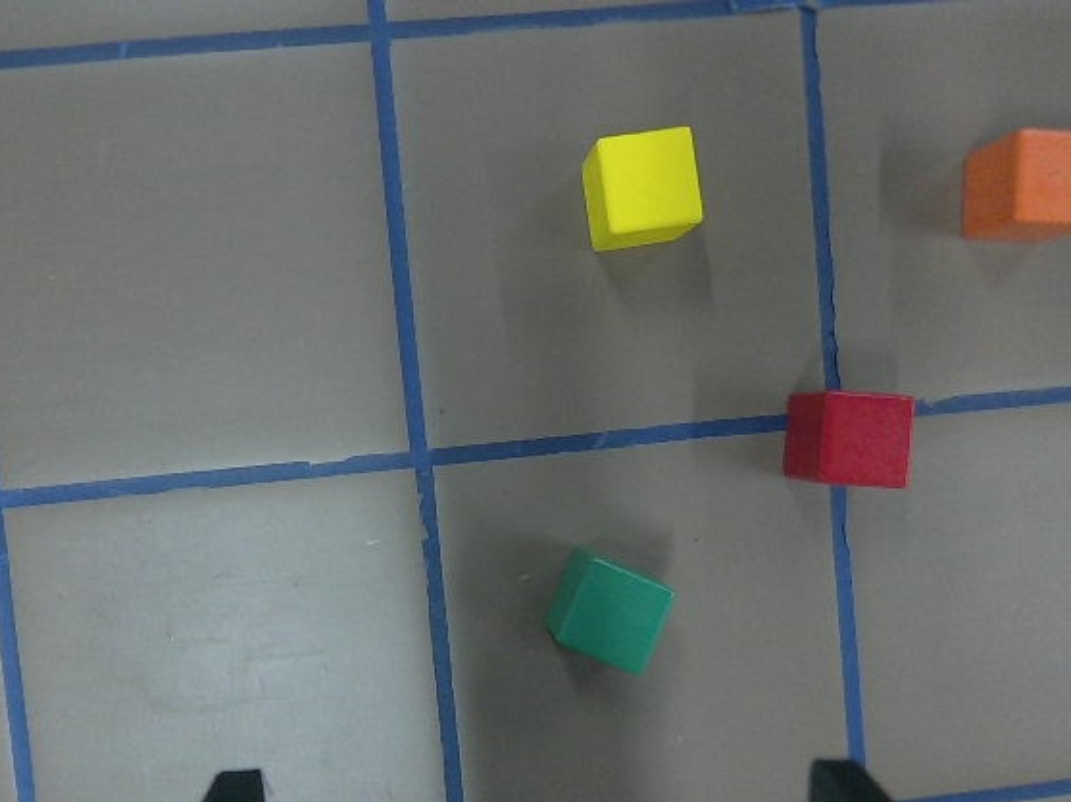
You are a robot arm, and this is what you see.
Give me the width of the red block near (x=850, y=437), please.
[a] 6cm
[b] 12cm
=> a
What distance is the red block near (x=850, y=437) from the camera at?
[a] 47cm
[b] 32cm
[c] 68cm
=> a
